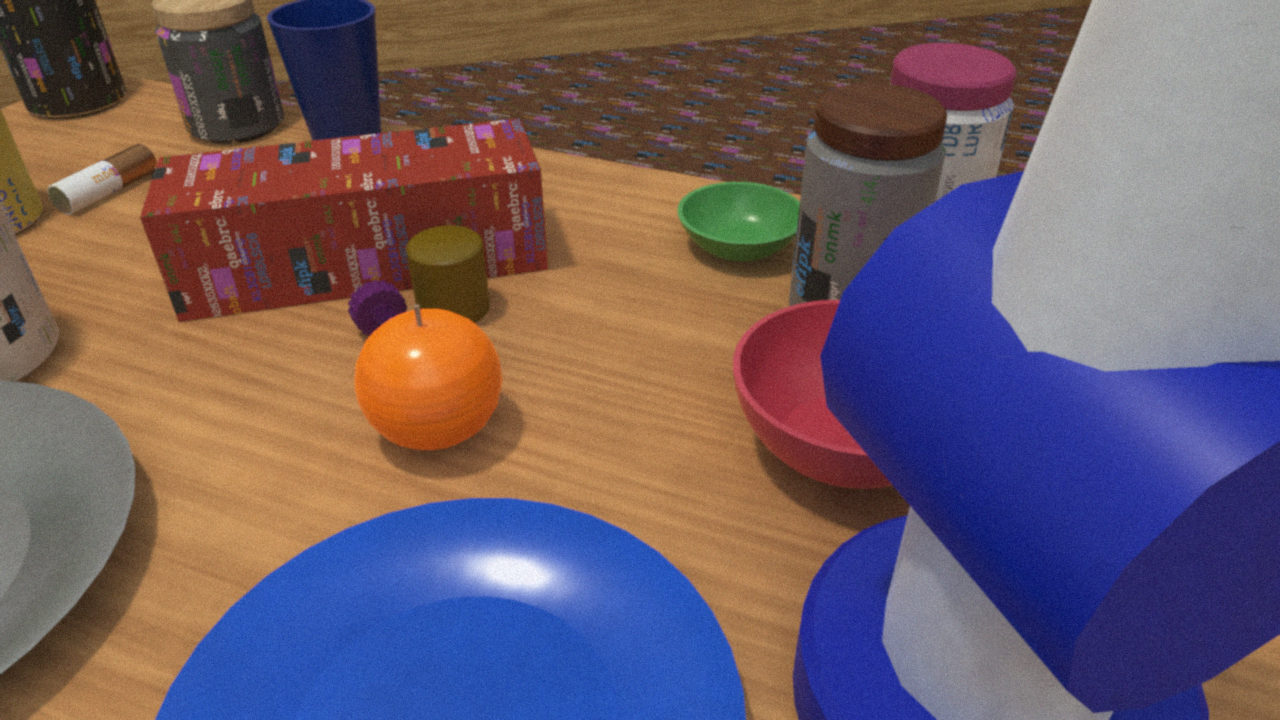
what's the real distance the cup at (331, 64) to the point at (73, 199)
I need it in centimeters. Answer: 18.7
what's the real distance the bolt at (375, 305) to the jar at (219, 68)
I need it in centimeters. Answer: 29.0
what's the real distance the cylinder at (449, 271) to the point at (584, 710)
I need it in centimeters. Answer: 24.7
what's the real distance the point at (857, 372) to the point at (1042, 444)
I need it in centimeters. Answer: 6.2
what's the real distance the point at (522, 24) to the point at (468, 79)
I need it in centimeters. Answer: 30.6
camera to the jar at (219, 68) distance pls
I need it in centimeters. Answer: 66.1
